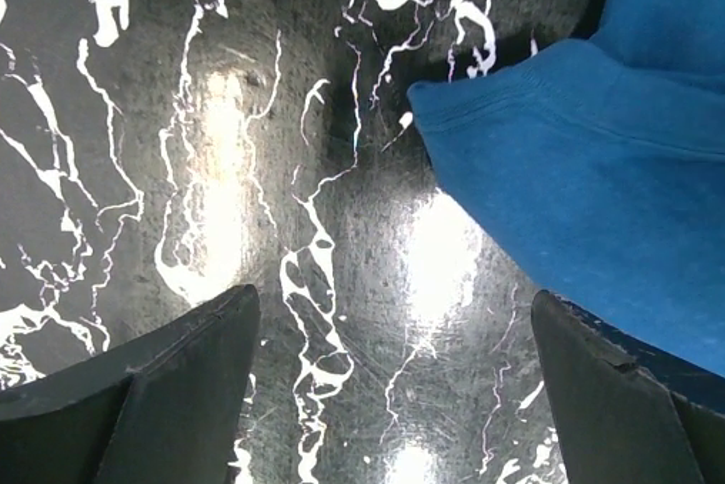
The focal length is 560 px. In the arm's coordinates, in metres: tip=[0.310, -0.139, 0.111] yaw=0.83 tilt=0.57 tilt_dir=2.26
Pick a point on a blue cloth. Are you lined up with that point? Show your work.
Blue cloth: at (660, 164)
Where the gripper would land: (377, 206)
Offset right in the image ~ 0.107 m
Offset up in the image ~ 0.026 m
Image right, in the arm's axes = (cos(yaw), sin(yaw)) = (cos(0.83), sin(0.83)) = (0.675, 0.738)
Image up, in the arm's axes = (-sin(yaw), cos(yaw)) = (-0.738, 0.675)
Move = offset right * image right + offset up * image up = 0.107 * (0.675, 0.738) + 0.026 * (-0.738, 0.675) = (0.053, 0.097) m
New position = tip + move = (0.310, -0.139) + (0.053, 0.097) = (0.363, -0.042) m
Length of the move = sqrt(0.053**2 + 0.097**2) = 0.111 m
Lined up (within 0.02 m)? 0.111 >= 0.02, so no
